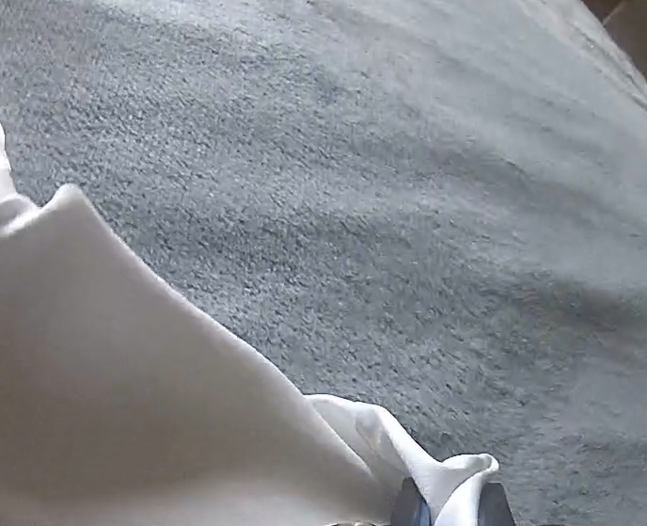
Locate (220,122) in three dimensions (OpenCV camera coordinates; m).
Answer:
(-0.034, -0.046, 0.227)

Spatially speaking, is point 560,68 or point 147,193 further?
point 560,68

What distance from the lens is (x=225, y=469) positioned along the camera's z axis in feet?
0.418

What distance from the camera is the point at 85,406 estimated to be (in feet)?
0.381

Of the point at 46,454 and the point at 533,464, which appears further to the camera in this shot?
the point at 533,464

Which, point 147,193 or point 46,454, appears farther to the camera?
point 147,193

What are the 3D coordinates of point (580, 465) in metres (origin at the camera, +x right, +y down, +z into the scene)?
(0.081, 0.064, 0.207)

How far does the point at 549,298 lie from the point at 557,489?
0.302 feet

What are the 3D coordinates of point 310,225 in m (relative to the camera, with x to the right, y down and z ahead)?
(-0.004, -0.012, 0.217)

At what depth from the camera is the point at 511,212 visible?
0.297 meters

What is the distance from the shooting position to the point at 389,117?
0.292 meters

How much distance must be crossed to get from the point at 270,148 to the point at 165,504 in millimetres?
140

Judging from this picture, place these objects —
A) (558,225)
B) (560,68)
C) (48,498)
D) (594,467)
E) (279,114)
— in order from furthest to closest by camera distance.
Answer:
(560,68)
(558,225)
(279,114)
(594,467)
(48,498)

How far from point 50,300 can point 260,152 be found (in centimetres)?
12.2

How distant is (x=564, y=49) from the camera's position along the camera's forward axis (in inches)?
23.08

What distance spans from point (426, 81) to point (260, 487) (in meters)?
0.256

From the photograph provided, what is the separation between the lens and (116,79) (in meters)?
0.214

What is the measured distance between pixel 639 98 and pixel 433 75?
401mm

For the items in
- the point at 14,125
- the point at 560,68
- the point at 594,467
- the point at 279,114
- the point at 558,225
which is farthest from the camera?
the point at 560,68

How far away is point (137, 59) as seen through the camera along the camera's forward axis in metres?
0.226

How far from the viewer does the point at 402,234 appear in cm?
23.9

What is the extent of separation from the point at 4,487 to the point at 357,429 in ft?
0.257

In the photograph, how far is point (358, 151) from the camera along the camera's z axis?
26.1 centimetres
